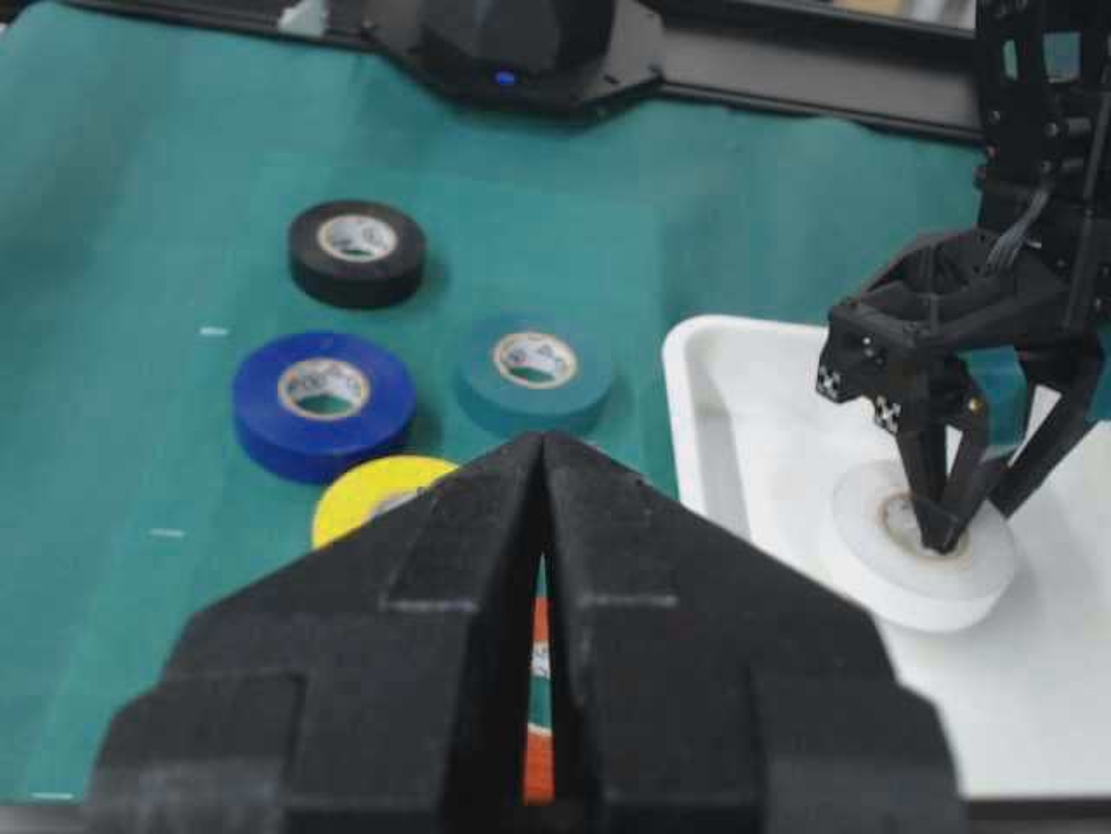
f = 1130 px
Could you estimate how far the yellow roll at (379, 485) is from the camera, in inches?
The depth is 16.7 in.
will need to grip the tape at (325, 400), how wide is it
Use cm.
It's about 7.2 cm across.
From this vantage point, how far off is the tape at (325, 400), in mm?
487 mm.
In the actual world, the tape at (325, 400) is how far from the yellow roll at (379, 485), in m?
approx 0.078 m
